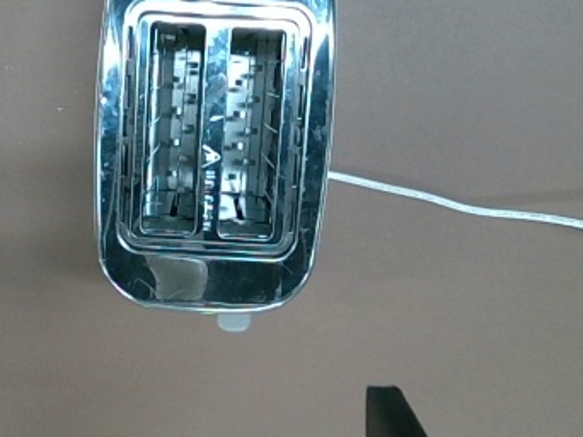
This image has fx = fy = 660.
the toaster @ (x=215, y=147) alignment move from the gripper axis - right 1.4 centimeters, up 3.6 centimeters
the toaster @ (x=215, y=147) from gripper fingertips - 28.1 centimeters
